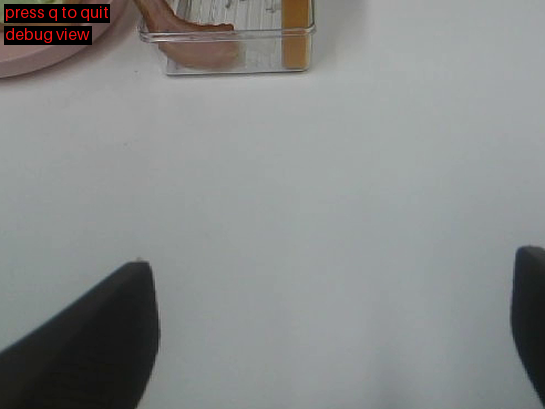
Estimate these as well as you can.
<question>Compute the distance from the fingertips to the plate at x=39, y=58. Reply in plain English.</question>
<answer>I estimate 406 mm.</answer>
